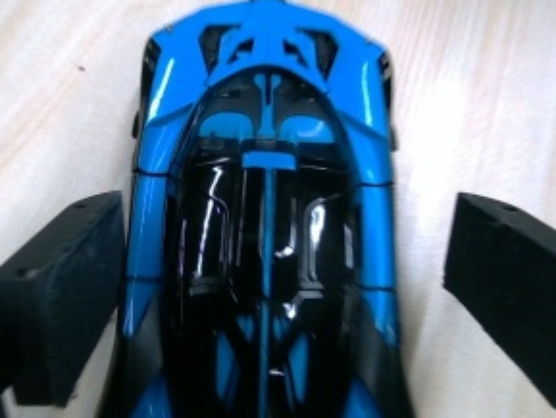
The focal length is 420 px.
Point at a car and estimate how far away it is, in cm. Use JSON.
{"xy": [260, 320], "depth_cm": 7.2}
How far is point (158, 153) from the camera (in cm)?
8.8
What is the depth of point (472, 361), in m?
0.110
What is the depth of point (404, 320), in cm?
11.3
